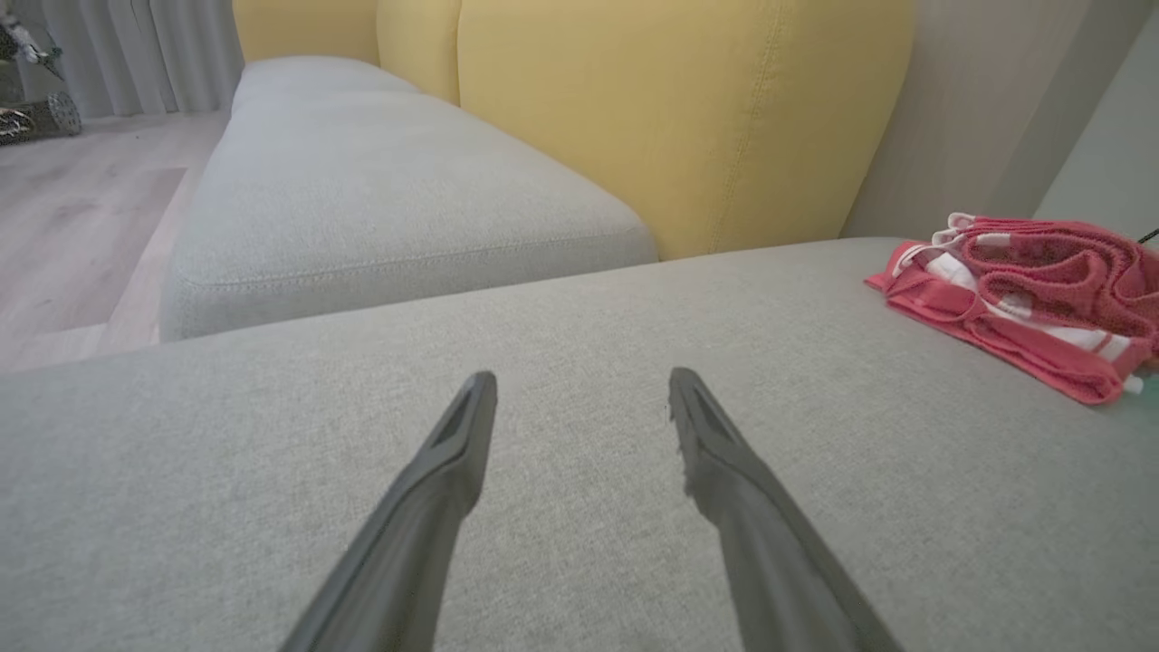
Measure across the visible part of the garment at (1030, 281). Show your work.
Real size ≈ 9.6 cm
Edge pixels: (994, 354), (1060, 222)
Apparent size = √((1060 − 994)² + (354 − 222)²) = 148 px
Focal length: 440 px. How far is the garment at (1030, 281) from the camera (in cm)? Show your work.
Depth = focal length × real size / apparent size = 440 × 9.6 / 148 = 28.5 cm
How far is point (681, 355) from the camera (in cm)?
25.6
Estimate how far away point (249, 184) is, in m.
0.51
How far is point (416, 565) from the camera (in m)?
0.06
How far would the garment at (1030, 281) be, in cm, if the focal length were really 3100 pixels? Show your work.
Depth = focal length × real size / apparent size = 3100 × 9.6 / 148 = 201.1 cm
